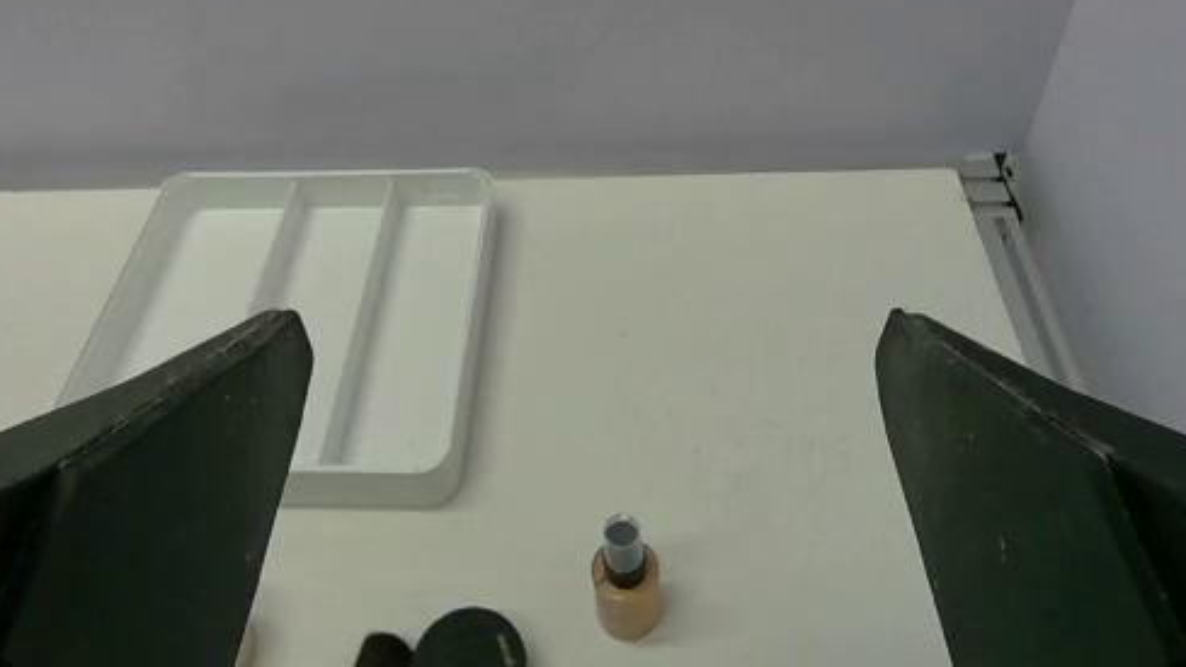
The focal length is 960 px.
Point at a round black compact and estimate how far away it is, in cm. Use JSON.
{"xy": [474, 660], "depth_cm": 50.5}
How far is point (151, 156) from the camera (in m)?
0.851
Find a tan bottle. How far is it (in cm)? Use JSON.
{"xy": [624, 571], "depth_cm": 48.7}
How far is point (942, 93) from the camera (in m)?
0.784
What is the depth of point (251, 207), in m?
0.795
